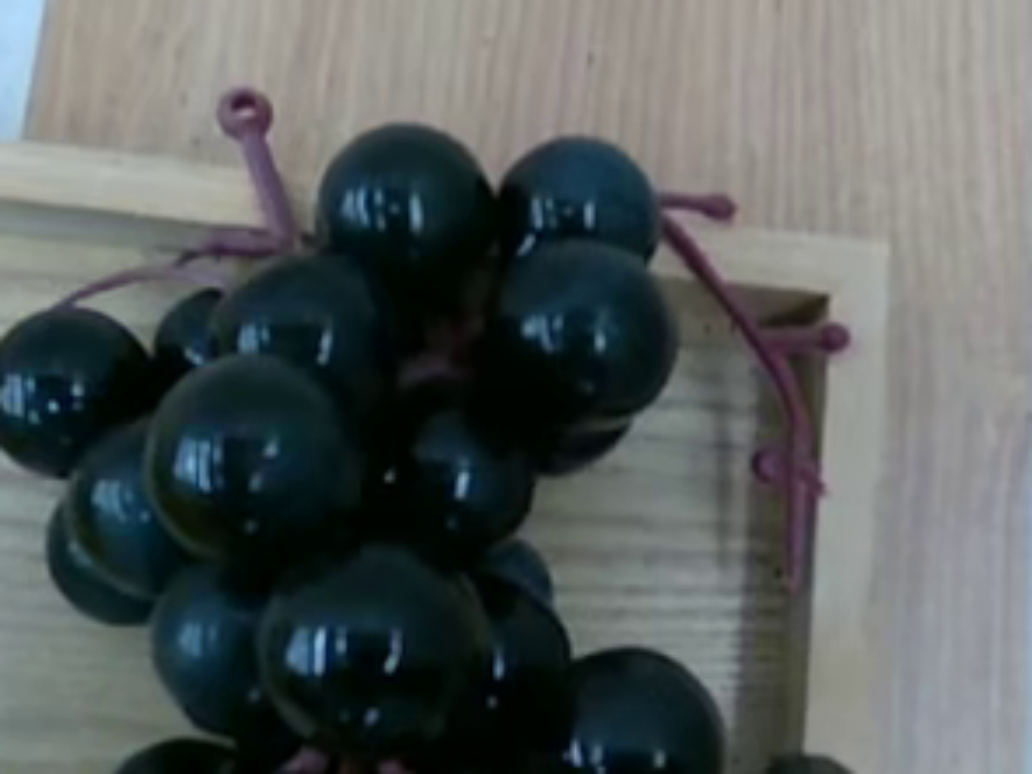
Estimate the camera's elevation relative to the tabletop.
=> About 0.192 m
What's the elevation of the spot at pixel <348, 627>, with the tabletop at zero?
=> About 0.070 m
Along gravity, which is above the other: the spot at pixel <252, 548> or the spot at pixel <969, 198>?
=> The spot at pixel <252, 548>
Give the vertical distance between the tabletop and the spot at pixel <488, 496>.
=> About 0.050 m
